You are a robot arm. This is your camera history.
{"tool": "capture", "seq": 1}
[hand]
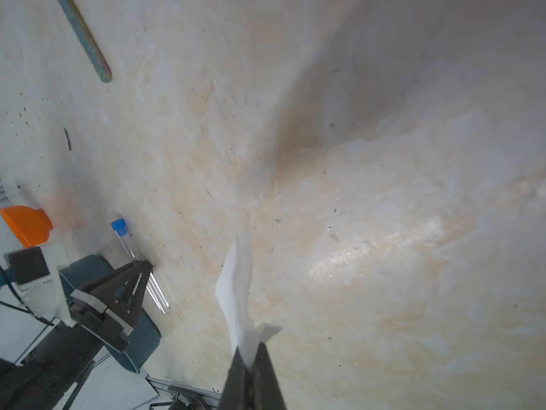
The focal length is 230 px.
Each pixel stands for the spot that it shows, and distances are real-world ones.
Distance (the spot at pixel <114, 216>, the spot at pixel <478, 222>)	37.3 cm
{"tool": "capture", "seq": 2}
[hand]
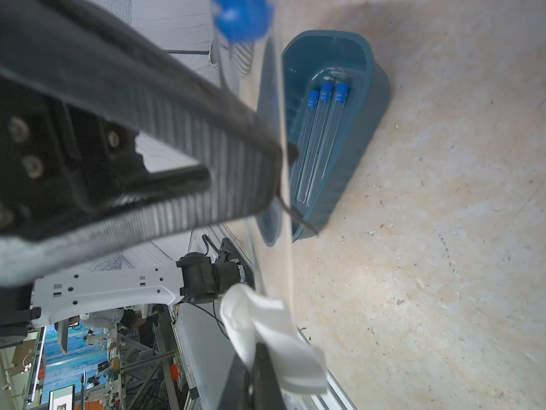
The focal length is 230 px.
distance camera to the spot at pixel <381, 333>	27.4 cm
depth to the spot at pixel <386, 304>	27.1 cm
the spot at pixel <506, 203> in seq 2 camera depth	20.6 cm
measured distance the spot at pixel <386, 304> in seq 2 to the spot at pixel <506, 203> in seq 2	13.9 cm
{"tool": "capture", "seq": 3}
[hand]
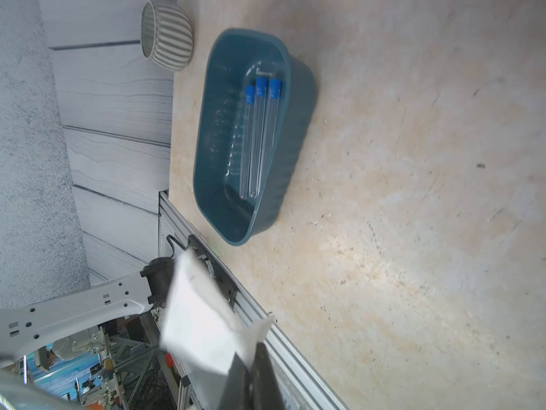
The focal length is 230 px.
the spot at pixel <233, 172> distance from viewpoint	40.0 cm
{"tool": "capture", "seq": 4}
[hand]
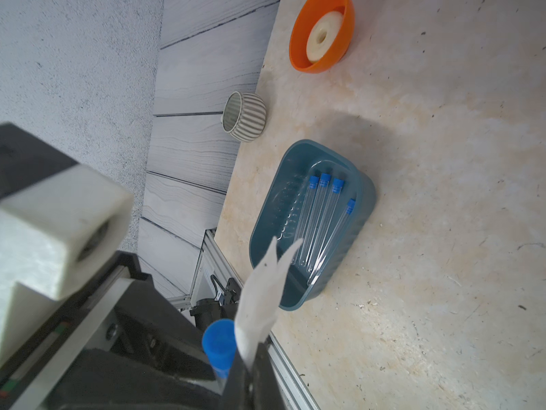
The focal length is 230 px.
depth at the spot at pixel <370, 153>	34.7 cm
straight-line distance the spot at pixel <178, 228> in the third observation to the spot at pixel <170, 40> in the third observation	38.7 cm
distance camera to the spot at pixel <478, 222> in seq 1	11.4 cm
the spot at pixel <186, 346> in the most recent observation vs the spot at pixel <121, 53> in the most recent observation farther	the spot at pixel <121, 53> in the most recent observation
